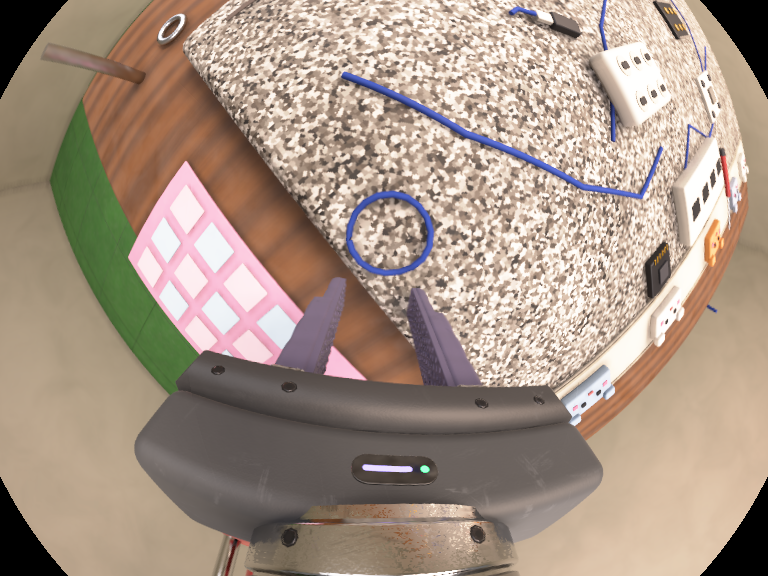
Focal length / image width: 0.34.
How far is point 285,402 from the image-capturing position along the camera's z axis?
6.1cm

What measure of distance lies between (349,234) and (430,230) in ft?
0.210

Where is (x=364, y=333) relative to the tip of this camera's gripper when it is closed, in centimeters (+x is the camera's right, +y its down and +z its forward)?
(-1.7, 4.5, 8.3)

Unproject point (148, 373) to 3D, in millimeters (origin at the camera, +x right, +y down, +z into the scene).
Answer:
(-1610, 585, 1169)

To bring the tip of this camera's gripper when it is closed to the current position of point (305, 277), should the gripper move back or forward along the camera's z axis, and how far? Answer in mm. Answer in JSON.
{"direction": "forward", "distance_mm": 58}

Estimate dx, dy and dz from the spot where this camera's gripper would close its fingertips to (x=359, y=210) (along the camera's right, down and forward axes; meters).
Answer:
(-0.013, -0.067, -0.015)

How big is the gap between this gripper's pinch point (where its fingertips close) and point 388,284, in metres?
0.019

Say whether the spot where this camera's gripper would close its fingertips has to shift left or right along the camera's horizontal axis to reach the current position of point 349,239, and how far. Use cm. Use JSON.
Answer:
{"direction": "left", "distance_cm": 2.2}

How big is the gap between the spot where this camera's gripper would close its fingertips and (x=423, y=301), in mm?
45

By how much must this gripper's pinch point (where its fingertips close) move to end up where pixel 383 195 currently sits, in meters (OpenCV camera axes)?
(0.005, -0.077, -0.023)

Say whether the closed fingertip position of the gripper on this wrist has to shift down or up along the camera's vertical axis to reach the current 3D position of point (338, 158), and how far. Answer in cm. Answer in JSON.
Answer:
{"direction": "up", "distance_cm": 10.9}

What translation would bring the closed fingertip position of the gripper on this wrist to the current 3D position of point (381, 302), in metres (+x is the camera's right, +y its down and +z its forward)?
(0.003, 0.006, 0.023)

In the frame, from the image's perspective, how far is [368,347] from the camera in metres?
0.297

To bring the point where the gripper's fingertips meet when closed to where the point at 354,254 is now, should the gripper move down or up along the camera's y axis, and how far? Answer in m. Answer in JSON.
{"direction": "up", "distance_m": 0.034}

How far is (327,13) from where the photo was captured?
0.132 meters

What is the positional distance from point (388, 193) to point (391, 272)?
6.4 cm

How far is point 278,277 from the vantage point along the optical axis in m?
0.265

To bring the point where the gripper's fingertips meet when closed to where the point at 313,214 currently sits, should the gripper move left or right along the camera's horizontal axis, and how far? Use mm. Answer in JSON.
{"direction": "left", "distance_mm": 52}

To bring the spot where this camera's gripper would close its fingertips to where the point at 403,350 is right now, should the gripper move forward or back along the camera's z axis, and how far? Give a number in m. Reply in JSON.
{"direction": "forward", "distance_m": 0.092}

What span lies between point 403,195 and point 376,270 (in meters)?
0.064
